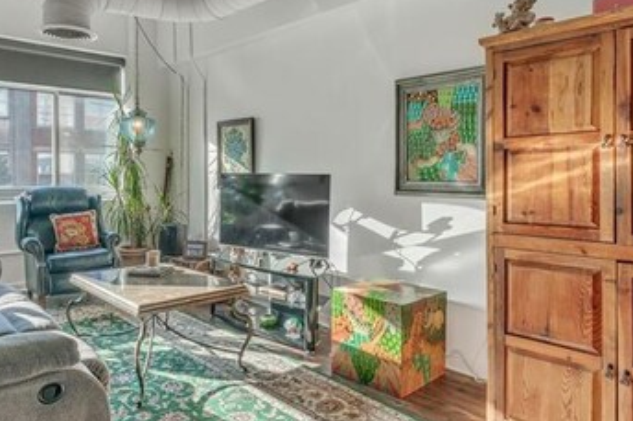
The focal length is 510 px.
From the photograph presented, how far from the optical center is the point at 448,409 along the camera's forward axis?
288cm

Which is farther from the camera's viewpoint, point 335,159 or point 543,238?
point 335,159

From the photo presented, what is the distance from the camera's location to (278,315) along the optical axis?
3871mm

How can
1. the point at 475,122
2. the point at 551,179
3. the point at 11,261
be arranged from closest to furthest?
1. the point at 551,179
2. the point at 475,122
3. the point at 11,261

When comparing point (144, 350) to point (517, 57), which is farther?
point (144, 350)

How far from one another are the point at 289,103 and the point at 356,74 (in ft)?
2.57

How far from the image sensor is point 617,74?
208 centimetres

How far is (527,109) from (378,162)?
60.3 inches

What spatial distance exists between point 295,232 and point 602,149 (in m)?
2.23

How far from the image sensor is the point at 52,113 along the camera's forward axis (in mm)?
5341

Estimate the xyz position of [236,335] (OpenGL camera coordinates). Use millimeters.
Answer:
(-616, -927, -3915)

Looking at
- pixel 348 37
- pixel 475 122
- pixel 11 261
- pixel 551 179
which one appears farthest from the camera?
pixel 11 261

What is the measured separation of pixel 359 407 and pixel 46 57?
4.64m

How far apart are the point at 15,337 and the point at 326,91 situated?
115 inches

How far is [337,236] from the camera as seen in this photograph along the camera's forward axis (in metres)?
4.08

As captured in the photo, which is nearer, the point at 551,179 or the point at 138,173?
the point at 551,179

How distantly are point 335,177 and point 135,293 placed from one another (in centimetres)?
184

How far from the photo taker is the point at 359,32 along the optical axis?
12.5ft

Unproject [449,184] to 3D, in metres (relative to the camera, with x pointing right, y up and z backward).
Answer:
(0.84, 0.18, -3.37)

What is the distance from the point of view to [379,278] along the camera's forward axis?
383 centimetres

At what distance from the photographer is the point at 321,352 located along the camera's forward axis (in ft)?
11.9

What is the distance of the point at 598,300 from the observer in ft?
7.26

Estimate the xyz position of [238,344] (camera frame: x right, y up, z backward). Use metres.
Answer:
(-0.57, -0.94, -3.72)
